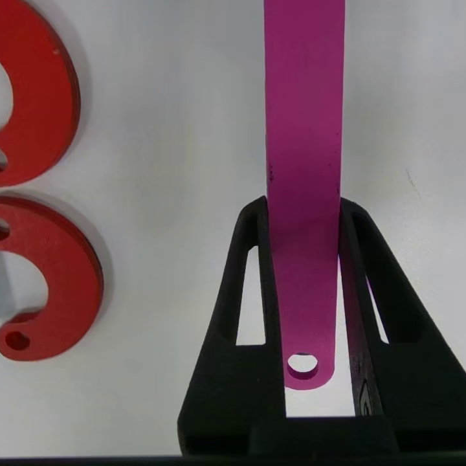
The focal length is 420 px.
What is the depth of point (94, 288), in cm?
17.0
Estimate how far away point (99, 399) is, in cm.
19.7
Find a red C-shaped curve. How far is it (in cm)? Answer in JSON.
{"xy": [2, 24], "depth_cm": 13.8}
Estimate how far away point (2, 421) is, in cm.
19.7
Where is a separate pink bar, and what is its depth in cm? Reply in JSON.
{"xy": [301, 21], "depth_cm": 10.2}
